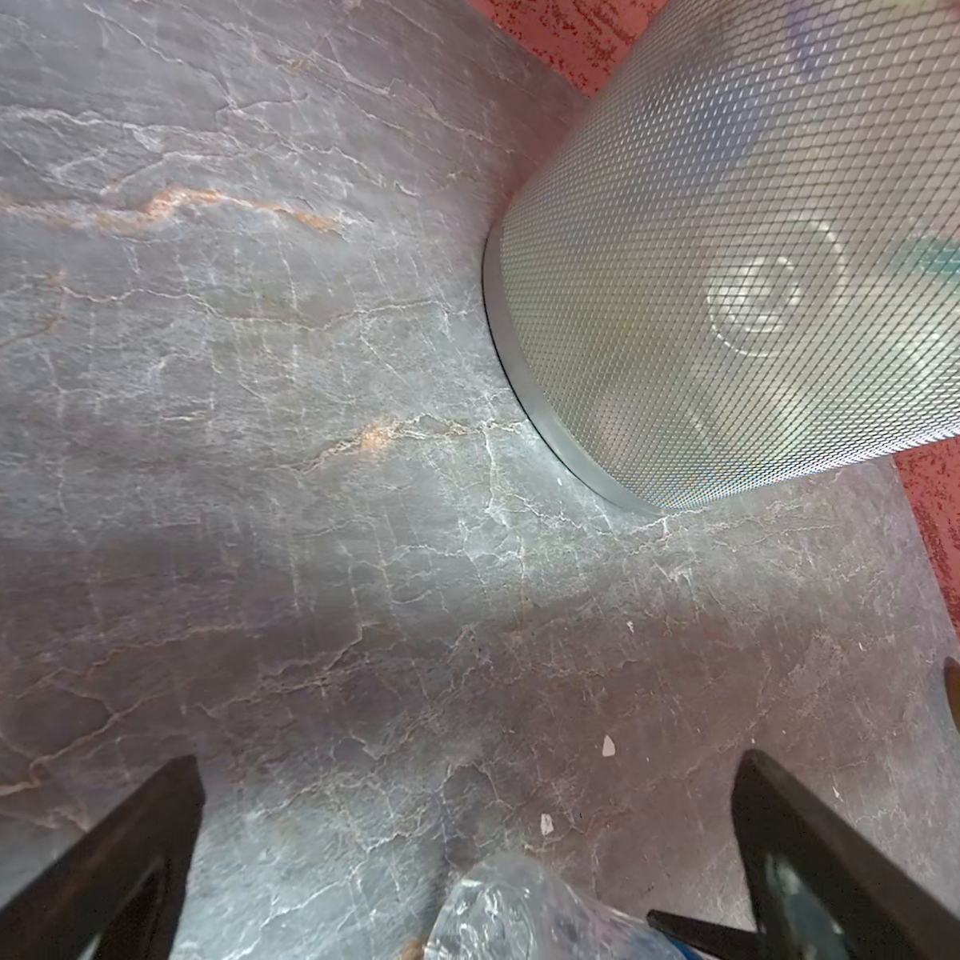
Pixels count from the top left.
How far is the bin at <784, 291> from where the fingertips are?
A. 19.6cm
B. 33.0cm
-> A.
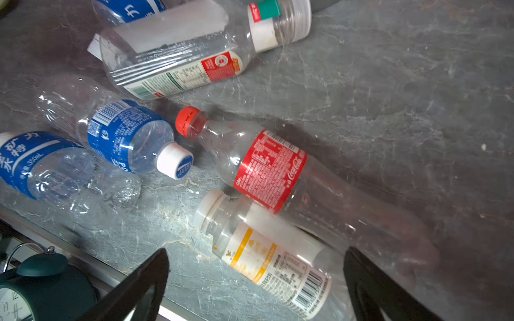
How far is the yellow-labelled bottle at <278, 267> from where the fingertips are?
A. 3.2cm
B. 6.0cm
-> B.
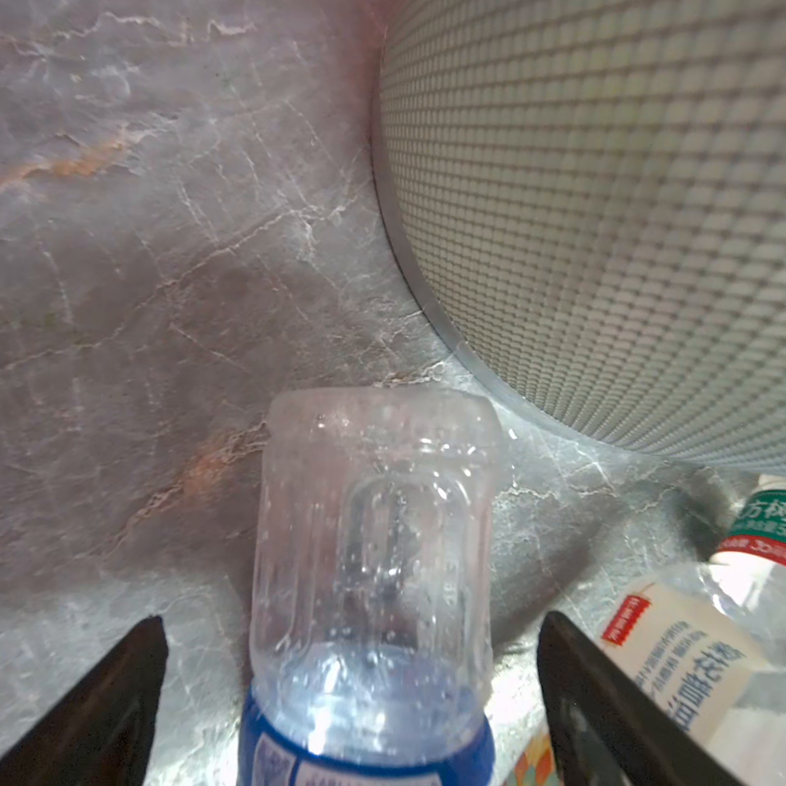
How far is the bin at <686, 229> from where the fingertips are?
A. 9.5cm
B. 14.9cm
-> A.
